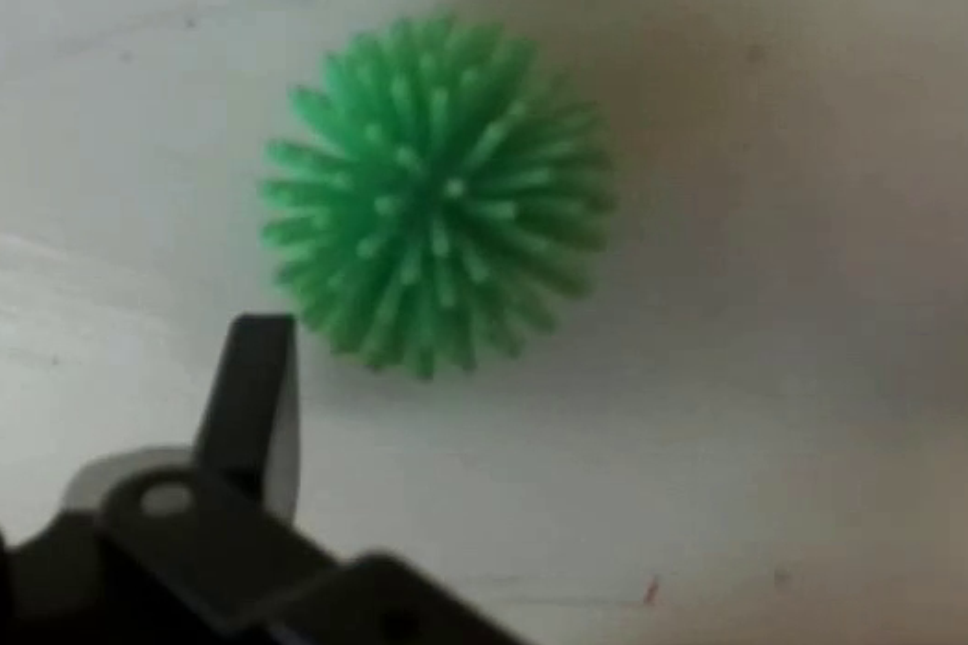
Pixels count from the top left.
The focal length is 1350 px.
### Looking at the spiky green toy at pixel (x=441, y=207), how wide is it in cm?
approximately 3.5 centimeters

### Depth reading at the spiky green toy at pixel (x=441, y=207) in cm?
approximately 14.3 centimeters

